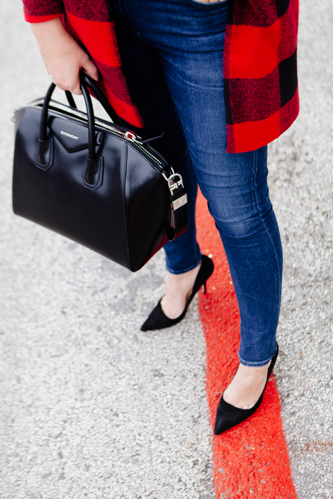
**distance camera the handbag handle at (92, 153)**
Around 33 in.

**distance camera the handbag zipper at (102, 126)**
Around 34 in.

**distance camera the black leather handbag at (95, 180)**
Around 34 in.

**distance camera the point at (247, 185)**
Around 31 in.

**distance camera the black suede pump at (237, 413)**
Around 39 in.

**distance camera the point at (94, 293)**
Around 53 in.

